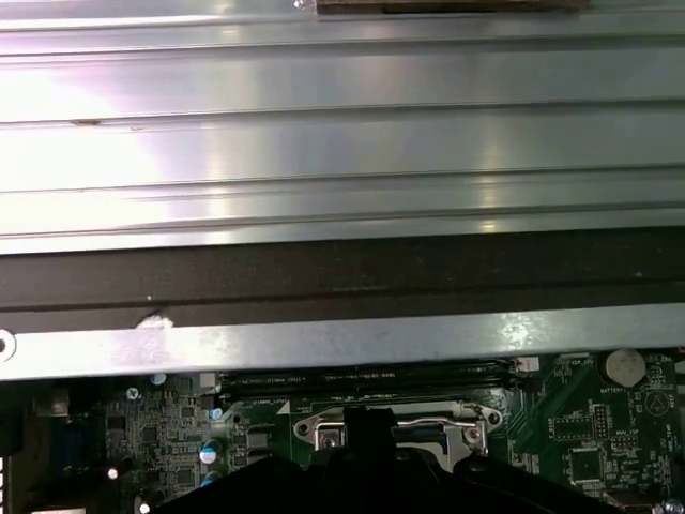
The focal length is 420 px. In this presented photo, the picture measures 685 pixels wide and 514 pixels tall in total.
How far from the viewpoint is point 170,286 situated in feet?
0.201

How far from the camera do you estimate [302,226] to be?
24.4 cm

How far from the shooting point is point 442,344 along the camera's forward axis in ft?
0.207

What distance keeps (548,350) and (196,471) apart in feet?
0.637

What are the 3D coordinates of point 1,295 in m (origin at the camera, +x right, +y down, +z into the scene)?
(-0.050, 0.005, 0.061)

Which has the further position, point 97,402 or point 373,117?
point 373,117

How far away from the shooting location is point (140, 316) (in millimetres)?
62

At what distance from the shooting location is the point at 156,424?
0.205 metres

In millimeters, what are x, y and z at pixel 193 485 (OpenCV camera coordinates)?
(-72, 108, 203)

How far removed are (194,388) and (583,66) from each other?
0.281 metres

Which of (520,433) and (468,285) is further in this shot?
(520,433)

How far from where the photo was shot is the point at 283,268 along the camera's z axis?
0.062 m

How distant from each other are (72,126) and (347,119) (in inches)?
6.27

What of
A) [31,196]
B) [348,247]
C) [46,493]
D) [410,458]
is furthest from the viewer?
[31,196]

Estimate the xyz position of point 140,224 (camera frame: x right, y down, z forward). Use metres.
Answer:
(-0.116, -0.022, 0.242)

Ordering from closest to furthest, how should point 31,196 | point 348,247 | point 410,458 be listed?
1. point 348,247
2. point 410,458
3. point 31,196

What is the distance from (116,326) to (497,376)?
0.188 metres

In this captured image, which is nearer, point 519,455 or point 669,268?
point 669,268

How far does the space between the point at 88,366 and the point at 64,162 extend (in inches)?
9.04

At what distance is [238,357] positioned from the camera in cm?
6.2

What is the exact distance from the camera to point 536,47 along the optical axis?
247 mm

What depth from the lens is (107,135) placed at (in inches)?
9.57

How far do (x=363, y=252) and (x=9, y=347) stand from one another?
5.4cm
